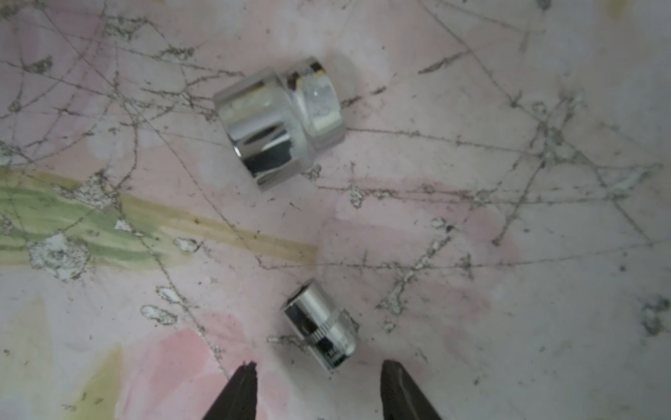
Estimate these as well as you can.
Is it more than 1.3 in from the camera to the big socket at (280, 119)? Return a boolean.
True
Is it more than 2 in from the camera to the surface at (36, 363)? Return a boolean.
True
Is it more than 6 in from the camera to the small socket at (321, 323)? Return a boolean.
False
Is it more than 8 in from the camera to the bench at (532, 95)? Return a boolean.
False
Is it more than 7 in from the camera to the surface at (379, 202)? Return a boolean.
False
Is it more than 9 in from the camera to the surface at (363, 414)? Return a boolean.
False
